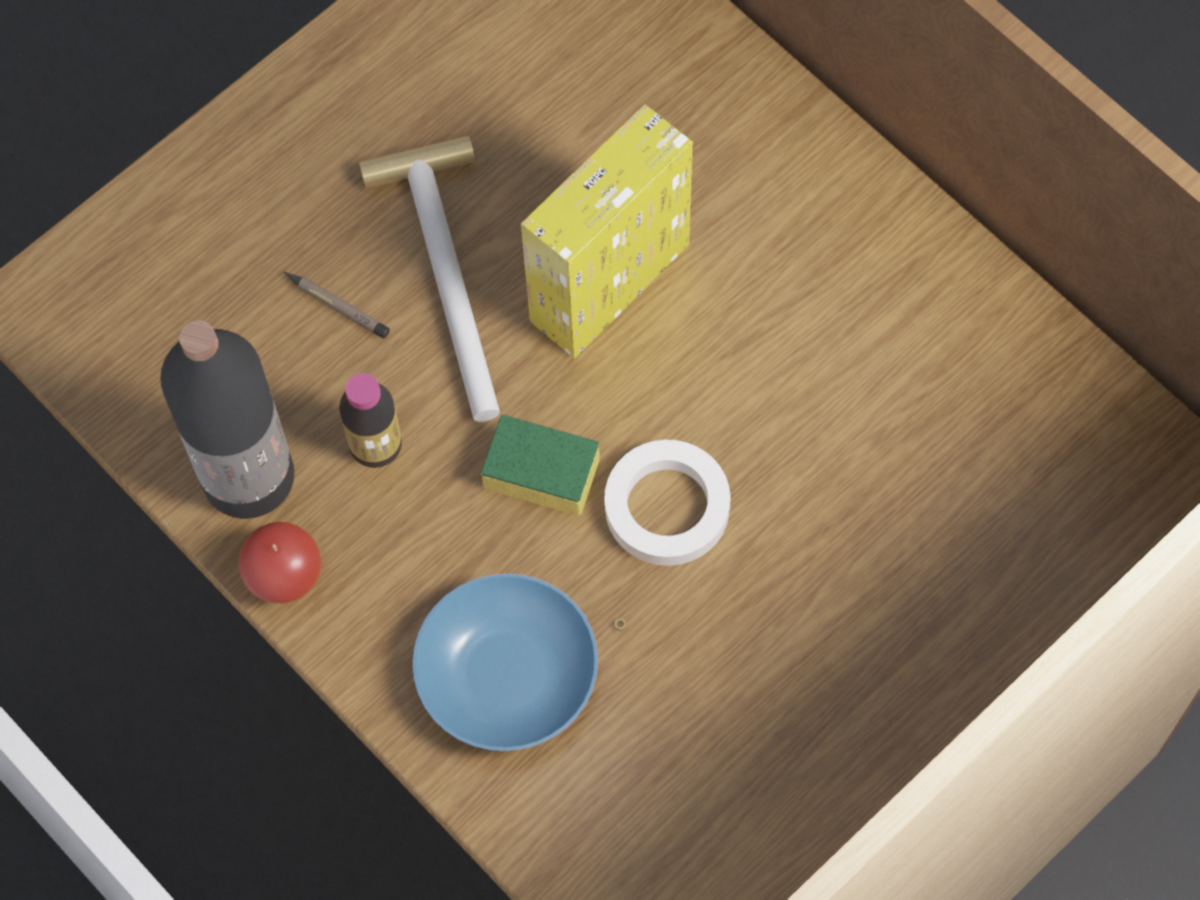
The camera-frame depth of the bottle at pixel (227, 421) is 2.32 meters.
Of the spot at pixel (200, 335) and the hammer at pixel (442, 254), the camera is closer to the spot at pixel (200, 335).
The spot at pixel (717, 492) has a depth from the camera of 2.51 meters.
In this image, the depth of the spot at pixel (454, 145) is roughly 2.65 meters.
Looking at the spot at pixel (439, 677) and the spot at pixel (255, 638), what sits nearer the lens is the spot at pixel (439, 677).
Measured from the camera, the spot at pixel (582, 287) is 2.47 meters away.
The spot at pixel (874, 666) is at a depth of 2.47 meters.
